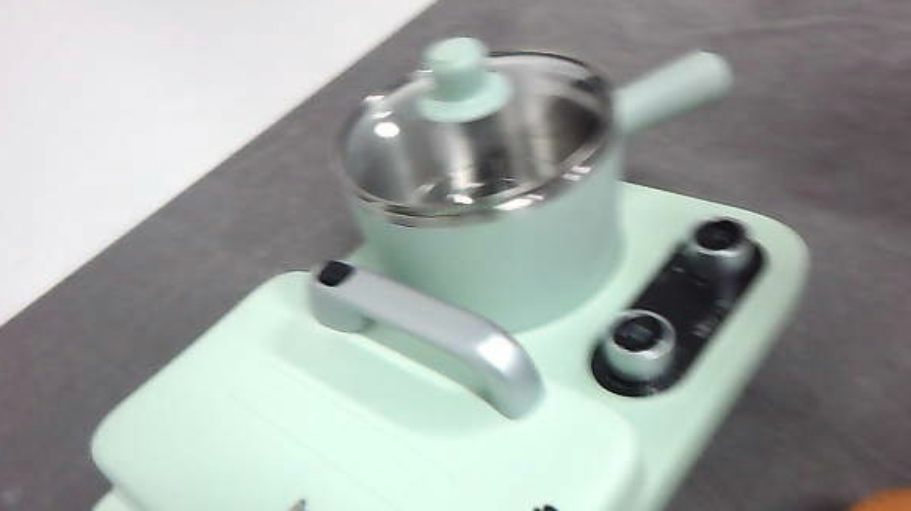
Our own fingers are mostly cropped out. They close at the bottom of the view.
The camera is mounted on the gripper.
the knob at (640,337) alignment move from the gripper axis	Right by 11 cm, down by 4 cm.
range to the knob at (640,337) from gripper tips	25 cm.
